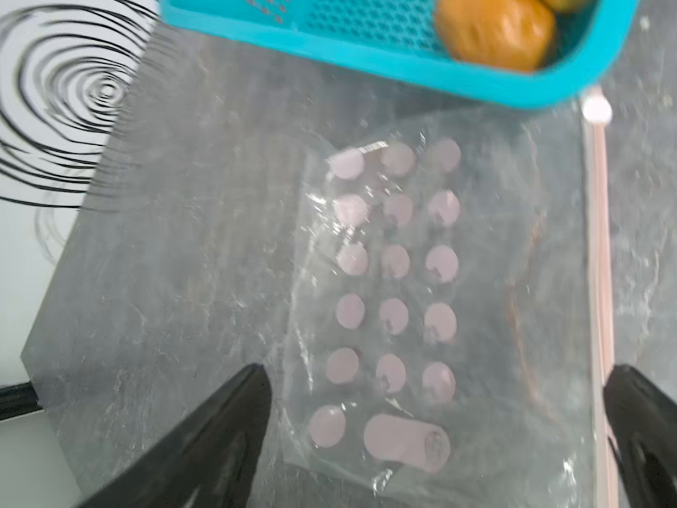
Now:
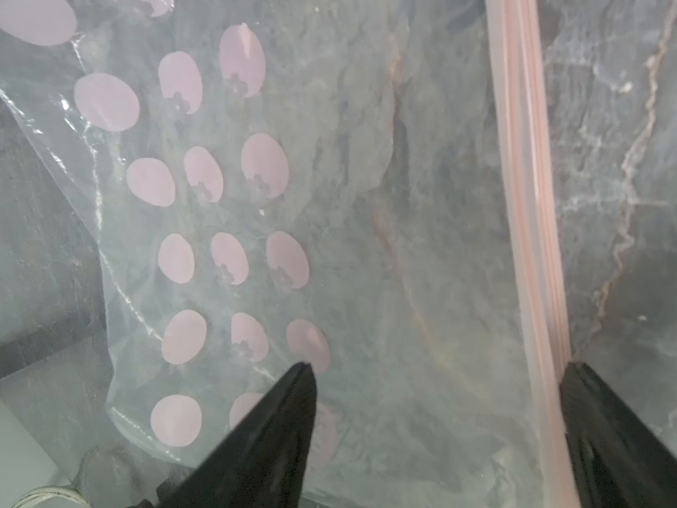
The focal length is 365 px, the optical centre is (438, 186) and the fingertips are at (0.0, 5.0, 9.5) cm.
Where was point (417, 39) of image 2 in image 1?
[549, 221]
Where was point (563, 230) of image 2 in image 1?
[615, 323]
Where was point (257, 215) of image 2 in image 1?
[425, 291]
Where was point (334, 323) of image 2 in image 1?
[463, 367]
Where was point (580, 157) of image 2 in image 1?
[624, 288]
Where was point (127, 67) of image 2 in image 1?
[370, 195]
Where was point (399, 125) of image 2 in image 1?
[532, 258]
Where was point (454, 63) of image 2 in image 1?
[568, 236]
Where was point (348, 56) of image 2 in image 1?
[509, 220]
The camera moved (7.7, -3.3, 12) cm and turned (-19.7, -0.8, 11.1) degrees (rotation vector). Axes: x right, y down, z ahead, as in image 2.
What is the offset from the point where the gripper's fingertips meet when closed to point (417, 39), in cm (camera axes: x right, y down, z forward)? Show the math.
Match in image 1: (549, 221)
Lens distortion: small
Corrected for the turn = (549, 221) rotated by (19.7, 0.8, -11.1) degrees = (551, 70)
Parallax in x = 551 − 417 = 134 px
Pixels from centre = 551 − 438 = 113 px
Depth = (focal length × move right − pixels from centre × move ahead) / parallax = (365 × 7.7 − 113 × 12) / 134 = (2810.5 − 1356) / 134 = 1454.5 / 134 = 10.9 cm
Right of the camera ≈ -0.6 cm
Down from the camera ≈ -4.1 cm
From the fingertips = (right, down, depth) − fingertips = (-0.6, -4.1, 10.9) − (0.0, 5.0, 9.5) = (-0.6, -9.1, 1.4) cm
Between the fingers? no
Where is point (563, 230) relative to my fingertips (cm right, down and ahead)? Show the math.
Match in image 1: (615, 323)
Lens distortion: small, but non-square pixels can throw off triangulation
Depth ≈ 10.2 cm
Right of the camera = (x − centre x) × depth / focal length = (563 − 438) × 10.2 / 365 = 3.5 cm
Down from the camera = (y − centre y) × depth / focal length = (230 − 186) × 10.2 / 365 = 1.2 cm
From the fingertips = (right, down, depth) − fingertips = (3.5, 1.2, 10.2) − (0.0, 5.0, 9.5) = (3.5, -3.8, 0.7) cm
Between the fingers? no
